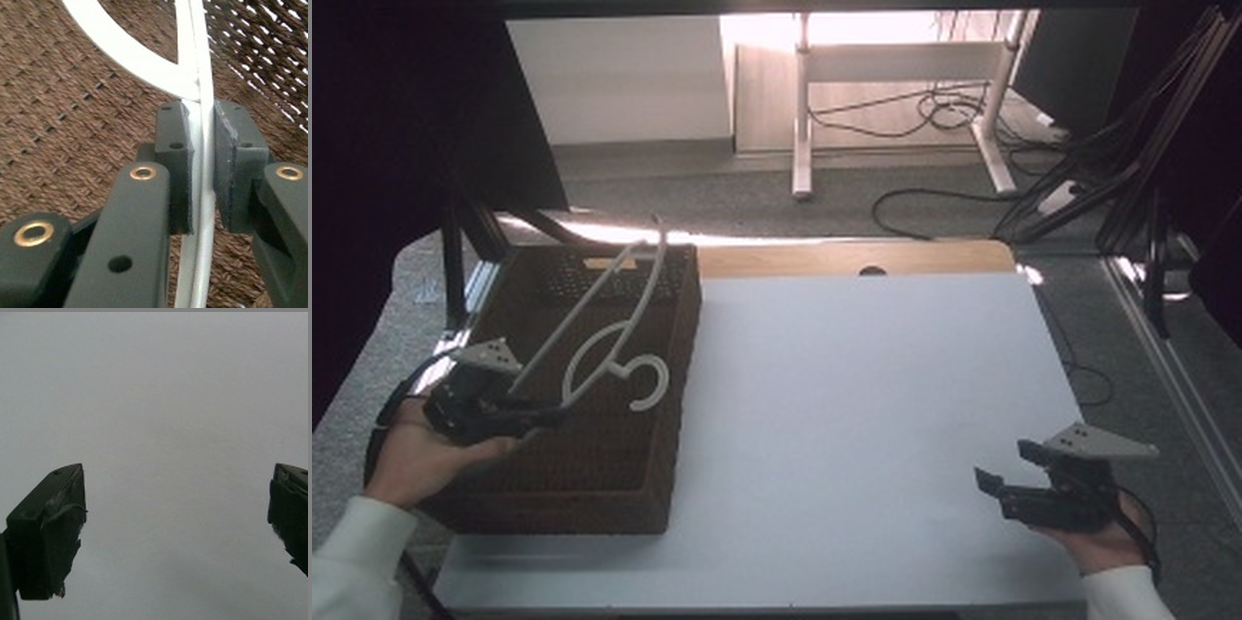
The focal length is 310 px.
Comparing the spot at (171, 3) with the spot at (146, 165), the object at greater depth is the spot at (171, 3).
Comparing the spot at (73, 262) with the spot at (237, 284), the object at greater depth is the spot at (237, 284).
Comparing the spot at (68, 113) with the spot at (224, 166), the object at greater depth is the spot at (68, 113).
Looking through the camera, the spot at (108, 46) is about 10 centimetres away.
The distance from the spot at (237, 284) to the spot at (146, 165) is 16 centimetres.
